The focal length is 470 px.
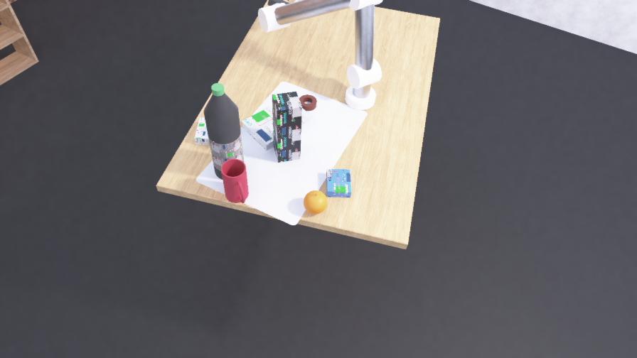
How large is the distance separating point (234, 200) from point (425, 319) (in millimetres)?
1027

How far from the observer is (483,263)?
6.779 ft

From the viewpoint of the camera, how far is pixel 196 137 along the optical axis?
4.631ft

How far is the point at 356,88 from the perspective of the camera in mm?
1502

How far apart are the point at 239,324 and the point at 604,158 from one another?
2.089 meters

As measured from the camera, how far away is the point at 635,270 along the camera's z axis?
2082mm

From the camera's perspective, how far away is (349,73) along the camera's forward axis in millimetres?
1507

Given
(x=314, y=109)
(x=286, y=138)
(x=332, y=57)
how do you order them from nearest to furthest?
(x=286, y=138) < (x=314, y=109) < (x=332, y=57)

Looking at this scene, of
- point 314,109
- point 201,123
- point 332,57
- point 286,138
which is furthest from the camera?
point 332,57

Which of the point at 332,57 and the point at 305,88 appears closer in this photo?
the point at 305,88

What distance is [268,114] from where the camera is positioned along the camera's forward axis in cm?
149.5

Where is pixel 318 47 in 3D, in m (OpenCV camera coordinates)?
(0.001, -0.503, 1.779)

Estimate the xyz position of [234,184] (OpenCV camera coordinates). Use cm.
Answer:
(-22.1, 1.4, 123.6)

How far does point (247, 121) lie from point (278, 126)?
219mm

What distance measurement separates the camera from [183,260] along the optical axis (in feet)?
6.553

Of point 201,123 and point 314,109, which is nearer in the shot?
point 201,123

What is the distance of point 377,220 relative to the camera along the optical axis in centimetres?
129.0

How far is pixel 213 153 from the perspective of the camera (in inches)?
50.13

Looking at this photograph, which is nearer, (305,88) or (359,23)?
(359,23)

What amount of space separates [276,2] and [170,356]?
1.356 meters

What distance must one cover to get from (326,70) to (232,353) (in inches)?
43.88

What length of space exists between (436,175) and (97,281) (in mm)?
1637

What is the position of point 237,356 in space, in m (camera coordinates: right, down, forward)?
(-0.307, 0.671, 1.756)
